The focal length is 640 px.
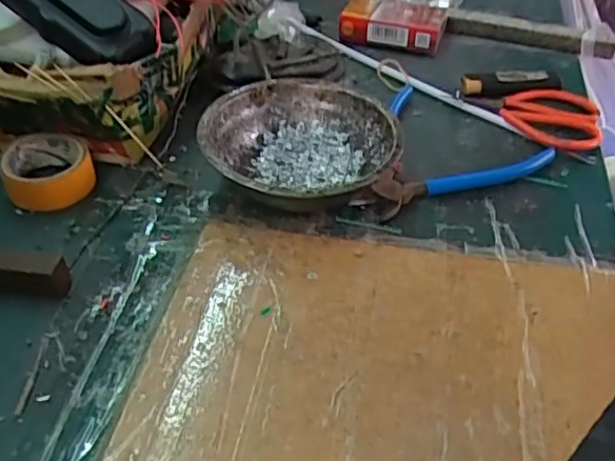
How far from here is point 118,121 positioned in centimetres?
41.9

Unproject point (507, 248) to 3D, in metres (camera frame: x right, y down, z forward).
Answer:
(0.123, 0.011, 0.387)

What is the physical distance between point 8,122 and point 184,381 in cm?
23.4

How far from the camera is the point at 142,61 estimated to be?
40.8 cm

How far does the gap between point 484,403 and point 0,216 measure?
0.31 m

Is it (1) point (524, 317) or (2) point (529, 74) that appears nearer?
(1) point (524, 317)

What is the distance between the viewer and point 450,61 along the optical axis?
0.56m

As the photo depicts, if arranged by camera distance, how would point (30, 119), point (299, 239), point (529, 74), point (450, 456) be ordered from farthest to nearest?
point (529, 74) > point (30, 119) > point (299, 239) > point (450, 456)

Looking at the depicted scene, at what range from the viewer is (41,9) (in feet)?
1.36

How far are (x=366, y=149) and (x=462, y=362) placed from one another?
0.17 metres

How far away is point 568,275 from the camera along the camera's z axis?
0.37m

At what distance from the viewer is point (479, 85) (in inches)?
19.94

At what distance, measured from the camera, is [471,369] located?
320mm

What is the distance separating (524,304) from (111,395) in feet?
0.73

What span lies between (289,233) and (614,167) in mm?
311

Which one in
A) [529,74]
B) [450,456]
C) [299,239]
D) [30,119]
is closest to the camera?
[450,456]

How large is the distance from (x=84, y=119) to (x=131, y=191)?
5.4 cm

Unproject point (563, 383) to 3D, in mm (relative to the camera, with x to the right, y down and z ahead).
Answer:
(129, 77, 316)

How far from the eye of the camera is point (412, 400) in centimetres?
30.8

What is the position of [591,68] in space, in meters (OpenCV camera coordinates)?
(0.259, -0.147, 0.568)

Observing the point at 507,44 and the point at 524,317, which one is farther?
the point at 507,44

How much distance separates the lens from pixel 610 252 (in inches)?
15.24

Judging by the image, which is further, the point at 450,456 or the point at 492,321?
the point at 492,321
